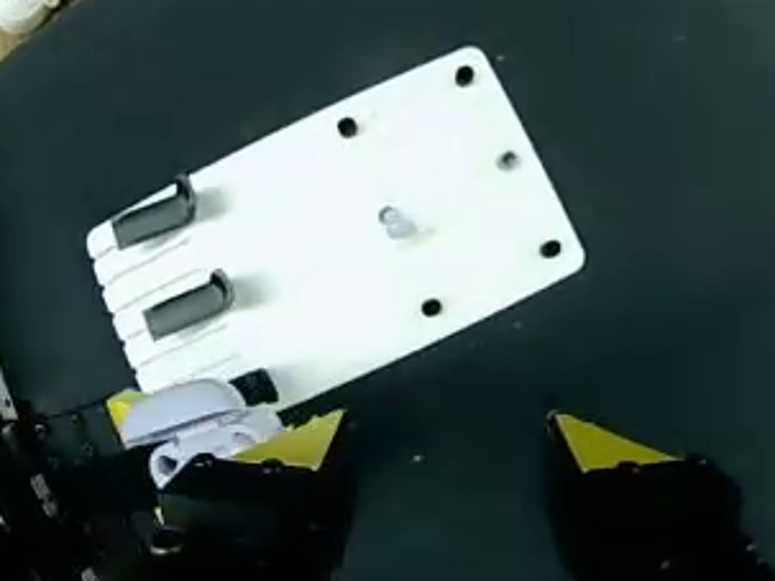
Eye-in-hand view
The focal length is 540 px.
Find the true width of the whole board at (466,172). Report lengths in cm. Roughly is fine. 16 cm.
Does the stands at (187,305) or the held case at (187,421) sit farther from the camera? The stands.
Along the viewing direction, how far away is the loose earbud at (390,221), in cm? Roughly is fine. 30 cm.
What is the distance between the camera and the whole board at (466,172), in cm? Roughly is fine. 33 cm.
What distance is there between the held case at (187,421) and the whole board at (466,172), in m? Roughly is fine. 0.22 m.
